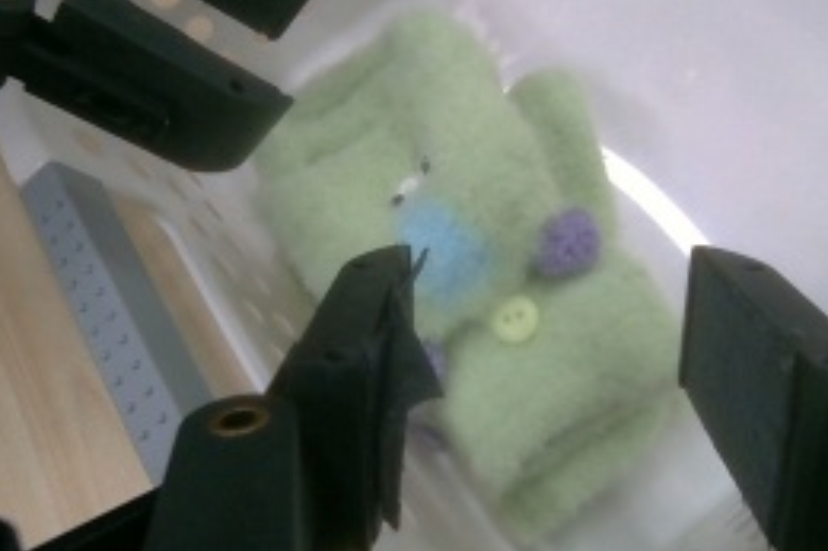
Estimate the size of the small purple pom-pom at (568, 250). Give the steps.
True span ≈ 1.4 cm
Opposite edges: (568, 211), (568, 275)
Span in pixels = 275 - 211 = 64 px
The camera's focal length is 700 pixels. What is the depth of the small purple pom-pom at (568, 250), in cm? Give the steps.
Distance from the camera = focal length × true span / span in pixels = 700 × 1.4 / 64 = 15.3 cm
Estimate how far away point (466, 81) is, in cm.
15.6
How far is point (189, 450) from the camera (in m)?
0.06
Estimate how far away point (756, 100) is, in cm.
20.1
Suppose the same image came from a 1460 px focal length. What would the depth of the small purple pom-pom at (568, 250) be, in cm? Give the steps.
Distance from the camera = focal length × true span / span in pixels = 1460 × 1.4 / 64 = 31.9 cm
